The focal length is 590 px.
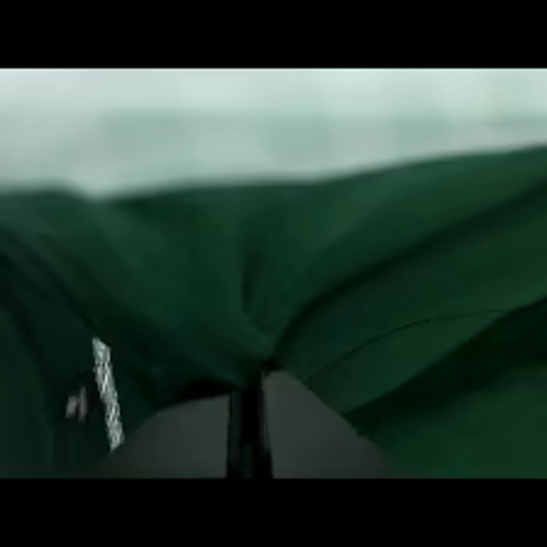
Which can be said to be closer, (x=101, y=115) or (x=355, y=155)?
(x=101, y=115)

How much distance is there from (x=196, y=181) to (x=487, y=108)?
0.648 feet

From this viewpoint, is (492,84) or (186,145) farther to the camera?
(492,84)

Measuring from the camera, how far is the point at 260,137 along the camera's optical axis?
0.286 meters

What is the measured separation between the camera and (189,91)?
0.268 m

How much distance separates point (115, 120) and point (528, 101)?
26.7 cm

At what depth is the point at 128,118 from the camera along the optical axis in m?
0.255

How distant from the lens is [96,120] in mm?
249

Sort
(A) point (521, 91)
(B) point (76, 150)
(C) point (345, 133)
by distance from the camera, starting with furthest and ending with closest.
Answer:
(A) point (521, 91) > (C) point (345, 133) > (B) point (76, 150)

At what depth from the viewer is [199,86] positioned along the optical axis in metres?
0.271

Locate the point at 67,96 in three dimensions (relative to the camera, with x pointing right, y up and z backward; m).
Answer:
(-0.078, 0.077, -0.242)

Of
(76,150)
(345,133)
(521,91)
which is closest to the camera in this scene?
(76,150)

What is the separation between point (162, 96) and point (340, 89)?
9.9 centimetres

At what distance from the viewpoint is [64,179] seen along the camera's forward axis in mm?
243

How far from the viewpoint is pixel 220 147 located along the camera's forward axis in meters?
0.276

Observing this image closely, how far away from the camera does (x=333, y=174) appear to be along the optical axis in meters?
0.305

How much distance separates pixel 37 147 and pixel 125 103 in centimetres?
4.3

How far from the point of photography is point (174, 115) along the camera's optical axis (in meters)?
0.265

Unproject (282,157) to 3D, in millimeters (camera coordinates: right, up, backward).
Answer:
(13, 62, -291)

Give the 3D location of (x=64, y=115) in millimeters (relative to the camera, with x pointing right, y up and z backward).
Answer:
(-78, 69, -242)

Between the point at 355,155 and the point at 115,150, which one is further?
the point at 355,155

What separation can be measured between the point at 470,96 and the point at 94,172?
23.0 centimetres
